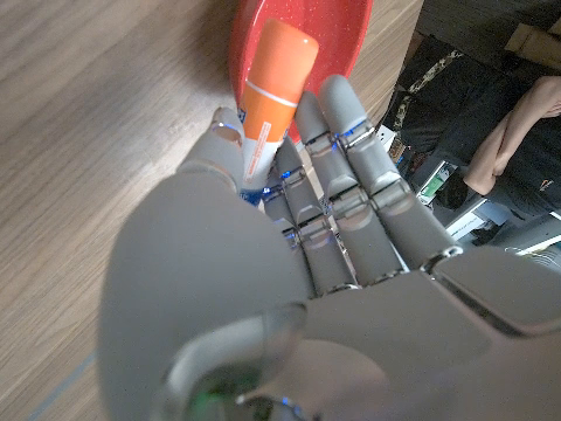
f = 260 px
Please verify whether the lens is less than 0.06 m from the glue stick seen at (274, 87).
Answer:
no
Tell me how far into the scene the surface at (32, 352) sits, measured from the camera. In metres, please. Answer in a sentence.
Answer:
From the viewpoint of this photo, the surface at (32, 352) is 0.263 m away.
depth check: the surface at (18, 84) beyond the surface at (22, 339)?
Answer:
no
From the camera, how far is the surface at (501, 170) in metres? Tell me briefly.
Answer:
The surface at (501, 170) is at a depth of 1.247 m.
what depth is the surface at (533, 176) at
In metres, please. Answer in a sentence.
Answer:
From the lens, the surface at (533, 176) is about 1.194 m away.
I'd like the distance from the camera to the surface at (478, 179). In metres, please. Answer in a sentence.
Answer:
The camera sees the surface at (478, 179) at a depth of 1.279 m.
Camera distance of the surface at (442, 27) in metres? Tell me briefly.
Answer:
The depth at the surface at (442, 27) is 1.399 m.
